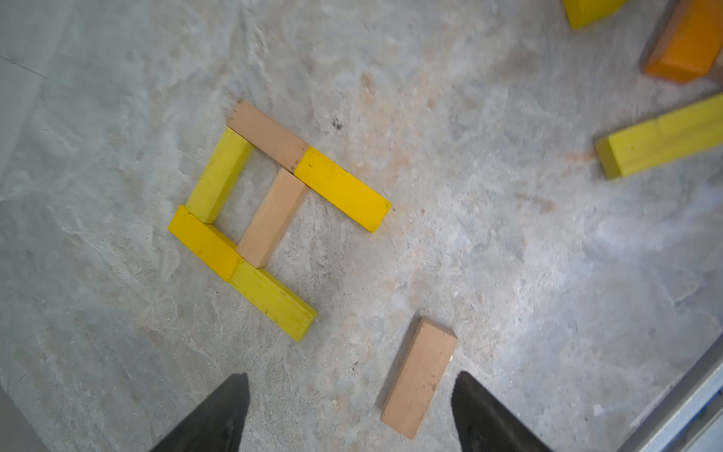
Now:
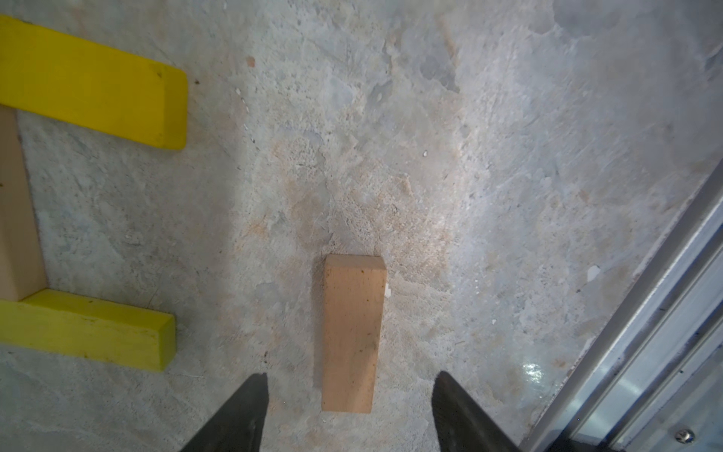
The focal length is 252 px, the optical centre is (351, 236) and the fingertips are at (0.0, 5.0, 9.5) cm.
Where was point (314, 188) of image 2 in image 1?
[429, 277]
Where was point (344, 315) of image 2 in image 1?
[422, 356]
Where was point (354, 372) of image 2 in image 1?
[413, 400]
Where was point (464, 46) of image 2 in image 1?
[531, 243]
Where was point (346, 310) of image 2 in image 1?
[424, 353]
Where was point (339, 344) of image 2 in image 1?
[411, 374]
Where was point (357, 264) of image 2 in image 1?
[440, 329]
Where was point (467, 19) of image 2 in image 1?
[535, 233]
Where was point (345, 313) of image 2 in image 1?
[422, 355]
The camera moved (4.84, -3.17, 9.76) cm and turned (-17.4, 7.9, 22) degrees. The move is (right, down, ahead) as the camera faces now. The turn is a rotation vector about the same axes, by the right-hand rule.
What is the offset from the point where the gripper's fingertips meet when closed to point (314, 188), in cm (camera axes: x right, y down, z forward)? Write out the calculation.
Match in image 1: (429, 277)
Lens distortion: small
With the camera's turn undone = (429, 277) rotated by (17.4, -7.9, -22) degrees = (388, 176)
Disparity in x = 388 − 314 = 74 px
Pixels from centre = 388 − 351 = 37 px
Depth = (focal length × move right − pixels from centre × move ahead) ÷ disparity = (252 × 4.84 − 37 × 9.76) ÷ 74 = (1219.68 − 361.12) ÷ 74 = 858.56 ÷ 74 = 11.6 cm
Right of the camera = (x − centre x) × depth ÷ focal length = (314 − 351) × 11.6 ÷ 252 = -1.7 cm
Down from the camera = (y − centre y) × depth ÷ focal length = (188 − 236) × 11.6 ÷ 252 = -2.2 cm
Offset = (right, down, depth) − fingertips = (-1.7, -2.2, 11.6) − (0.0, 5.0, 9.5) = (-1.7, -7.2, 2.1) cm
Would closing now pinch that exact spot? no
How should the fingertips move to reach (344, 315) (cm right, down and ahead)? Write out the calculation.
Match in image 1: (422, 356)
Lens distortion: small
With the camera's turn undone = (422, 356) rotated by (17.4, -7.9, -22) degrees = (404, 246)
Disparity in y = 246 − 315 = -69 px
Pixels from centre = 246 − 236 = 10 px
Depth = (focal length × move down − pixels from centre × move ahead) ÷ disparity = (252 × (-3.17) − 10 × 9.76) ÷ (-69) = (-798.84 − 97.6) ÷ (-69) = -896.44 ÷ (-69) = 13.0 cm
Right of the camera ≈ -0.4 cm
Down from the camera ≈ 3.8 cm
Offset = (right, down, depth) − fingertips = (-0.4, 3.8, 13.0) − (0.0, 5.0, 9.5) = (-0.4, -1.2, 3.5) cm
Would closing now pinch that exact spot? no
